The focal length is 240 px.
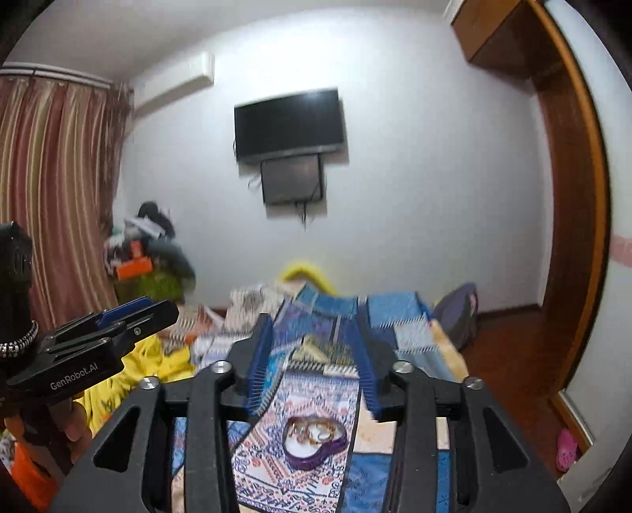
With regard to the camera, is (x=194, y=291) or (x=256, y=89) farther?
(x=194, y=291)

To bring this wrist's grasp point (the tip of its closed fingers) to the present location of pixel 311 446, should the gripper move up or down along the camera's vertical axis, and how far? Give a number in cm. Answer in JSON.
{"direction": "down", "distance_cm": 23.7}

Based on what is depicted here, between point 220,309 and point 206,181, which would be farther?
point 206,181

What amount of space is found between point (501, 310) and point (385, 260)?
1160mm

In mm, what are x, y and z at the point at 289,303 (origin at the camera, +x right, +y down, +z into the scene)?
(-67, 151, 866)

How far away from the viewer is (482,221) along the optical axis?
140.2 centimetres

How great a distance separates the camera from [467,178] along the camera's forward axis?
53.05 inches

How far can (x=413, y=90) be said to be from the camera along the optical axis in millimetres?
1259

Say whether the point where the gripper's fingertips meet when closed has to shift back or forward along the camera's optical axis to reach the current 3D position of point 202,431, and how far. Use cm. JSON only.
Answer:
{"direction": "back", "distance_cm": 8.0}

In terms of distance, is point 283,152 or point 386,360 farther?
point 283,152

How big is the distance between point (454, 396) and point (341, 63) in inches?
74.75

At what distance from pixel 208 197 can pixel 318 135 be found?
3.014ft

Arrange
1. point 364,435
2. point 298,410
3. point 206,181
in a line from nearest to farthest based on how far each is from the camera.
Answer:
point 364,435 < point 298,410 < point 206,181

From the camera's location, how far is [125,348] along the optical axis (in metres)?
0.112

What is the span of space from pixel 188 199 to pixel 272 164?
0.759 meters

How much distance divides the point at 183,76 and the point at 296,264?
1794 mm

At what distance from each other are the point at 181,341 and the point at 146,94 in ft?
6.824

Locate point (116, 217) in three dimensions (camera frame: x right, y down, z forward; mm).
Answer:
(-1810, -414, 1752)

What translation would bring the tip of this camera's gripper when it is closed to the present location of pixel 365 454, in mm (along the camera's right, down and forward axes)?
(85, 254, 144)

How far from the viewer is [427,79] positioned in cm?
121.2

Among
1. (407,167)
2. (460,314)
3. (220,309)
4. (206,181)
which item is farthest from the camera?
(206,181)

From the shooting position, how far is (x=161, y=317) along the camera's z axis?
0.517 ft

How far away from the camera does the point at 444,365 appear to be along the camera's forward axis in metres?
0.555

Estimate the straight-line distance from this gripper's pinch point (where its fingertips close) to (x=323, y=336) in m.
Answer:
0.690

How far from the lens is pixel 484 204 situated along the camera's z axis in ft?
4.484

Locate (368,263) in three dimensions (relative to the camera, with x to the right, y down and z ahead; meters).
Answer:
(0.410, 0.019, 1.620)

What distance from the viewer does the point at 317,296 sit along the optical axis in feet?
3.527
